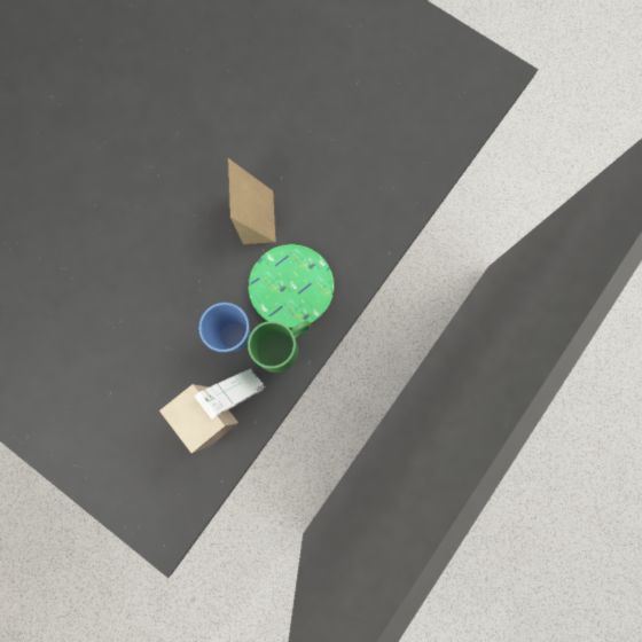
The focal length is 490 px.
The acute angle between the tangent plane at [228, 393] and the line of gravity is 27°.
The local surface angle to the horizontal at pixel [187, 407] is 0°.
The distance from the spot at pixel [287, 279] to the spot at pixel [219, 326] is 15.0 cm.
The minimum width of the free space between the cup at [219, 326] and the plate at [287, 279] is 3.1 cm.
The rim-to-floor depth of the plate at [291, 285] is 0.8 cm.
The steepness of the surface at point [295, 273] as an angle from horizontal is 0°.
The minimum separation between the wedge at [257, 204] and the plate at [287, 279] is 1.6 cm.
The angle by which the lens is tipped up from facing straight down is 10°.
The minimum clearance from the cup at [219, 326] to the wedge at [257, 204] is 13.5 cm.
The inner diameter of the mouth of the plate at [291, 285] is 15.0 cm.
